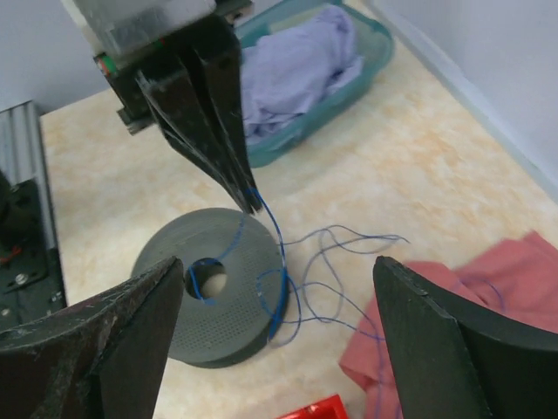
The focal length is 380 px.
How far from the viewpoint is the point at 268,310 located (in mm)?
444

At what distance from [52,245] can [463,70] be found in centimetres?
75.4

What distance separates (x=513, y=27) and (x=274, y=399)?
1.980 feet

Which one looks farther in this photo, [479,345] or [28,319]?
[28,319]

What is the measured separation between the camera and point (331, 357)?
1.551ft

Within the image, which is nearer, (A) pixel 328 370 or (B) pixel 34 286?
(A) pixel 328 370

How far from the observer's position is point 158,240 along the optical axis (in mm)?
510

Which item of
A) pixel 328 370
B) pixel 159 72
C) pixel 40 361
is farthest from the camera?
pixel 328 370

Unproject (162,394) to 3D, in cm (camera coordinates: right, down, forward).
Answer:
(-14.8, 23.5, 47.9)

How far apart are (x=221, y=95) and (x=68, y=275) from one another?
1.651ft

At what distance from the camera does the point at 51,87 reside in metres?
0.78

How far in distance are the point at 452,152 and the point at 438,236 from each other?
0.503ft

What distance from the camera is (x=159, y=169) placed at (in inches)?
25.71

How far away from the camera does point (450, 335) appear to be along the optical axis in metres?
0.08

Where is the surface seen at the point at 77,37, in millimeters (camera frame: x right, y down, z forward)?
(-383, -327, 723)

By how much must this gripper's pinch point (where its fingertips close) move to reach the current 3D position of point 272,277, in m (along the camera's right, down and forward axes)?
(-0.008, 0.061, 0.313)

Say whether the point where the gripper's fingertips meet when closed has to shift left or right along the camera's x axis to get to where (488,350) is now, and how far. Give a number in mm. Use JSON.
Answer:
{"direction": "right", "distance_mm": 37}

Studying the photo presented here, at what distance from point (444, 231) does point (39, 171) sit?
691 millimetres

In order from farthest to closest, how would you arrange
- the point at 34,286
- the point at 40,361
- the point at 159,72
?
the point at 34,286 > the point at 159,72 > the point at 40,361

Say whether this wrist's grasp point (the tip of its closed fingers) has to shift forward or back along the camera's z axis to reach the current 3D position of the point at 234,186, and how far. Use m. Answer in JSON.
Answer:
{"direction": "forward", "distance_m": 0.095}

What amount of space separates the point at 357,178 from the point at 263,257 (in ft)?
0.71

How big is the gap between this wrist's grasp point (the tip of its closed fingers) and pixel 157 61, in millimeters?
107

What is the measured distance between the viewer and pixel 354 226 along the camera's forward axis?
55.4 centimetres

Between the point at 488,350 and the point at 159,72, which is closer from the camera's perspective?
the point at 488,350

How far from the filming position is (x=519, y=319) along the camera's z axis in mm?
436

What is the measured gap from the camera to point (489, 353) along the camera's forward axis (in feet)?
0.22

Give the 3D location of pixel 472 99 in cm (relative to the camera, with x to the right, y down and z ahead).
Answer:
(33.4, -18.9, 63.9)
